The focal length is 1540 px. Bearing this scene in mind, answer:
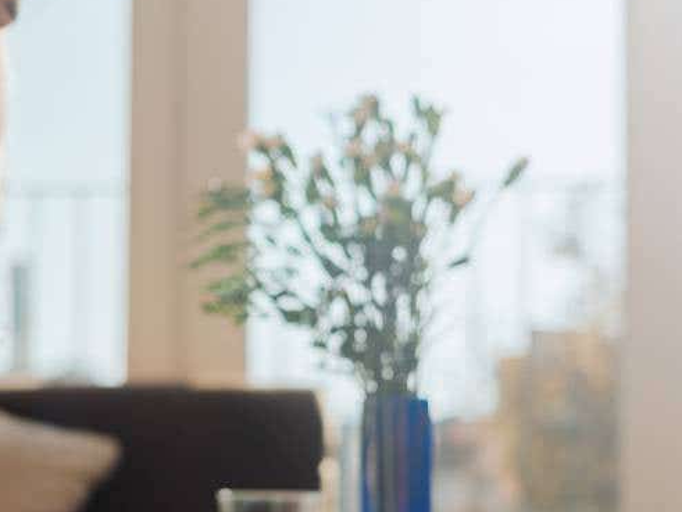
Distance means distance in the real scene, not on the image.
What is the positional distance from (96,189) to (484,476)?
1560mm

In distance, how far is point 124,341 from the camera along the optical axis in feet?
11.5

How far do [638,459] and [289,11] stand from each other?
4.45 ft

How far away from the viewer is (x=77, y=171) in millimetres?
4139

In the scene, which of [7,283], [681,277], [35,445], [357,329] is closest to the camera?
[357,329]

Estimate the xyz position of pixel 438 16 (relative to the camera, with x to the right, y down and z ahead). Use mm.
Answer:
(243, -607, 3967)

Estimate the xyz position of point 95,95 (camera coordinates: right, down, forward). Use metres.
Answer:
(-0.62, -0.41, 3.89)

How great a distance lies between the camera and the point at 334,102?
3819 mm

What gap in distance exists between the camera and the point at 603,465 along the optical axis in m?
5.00

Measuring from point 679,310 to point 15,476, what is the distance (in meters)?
1.63

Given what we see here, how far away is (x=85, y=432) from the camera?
269 cm

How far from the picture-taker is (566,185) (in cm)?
509

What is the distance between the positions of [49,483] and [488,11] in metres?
1.94

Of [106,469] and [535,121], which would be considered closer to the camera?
[106,469]

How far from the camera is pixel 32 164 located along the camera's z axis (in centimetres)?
418

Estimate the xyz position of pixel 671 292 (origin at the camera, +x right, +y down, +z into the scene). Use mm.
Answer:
(726, 82, 3505)

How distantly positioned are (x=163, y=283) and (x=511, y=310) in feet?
5.70

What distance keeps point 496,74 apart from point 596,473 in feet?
5.26

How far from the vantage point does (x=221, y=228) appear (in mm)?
1379

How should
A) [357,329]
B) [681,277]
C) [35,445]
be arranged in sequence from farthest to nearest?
1. [681,277]
2. [35,445]
3. [357,329]

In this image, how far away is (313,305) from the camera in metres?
1.40

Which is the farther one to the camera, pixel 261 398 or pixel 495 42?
pixel 495 42
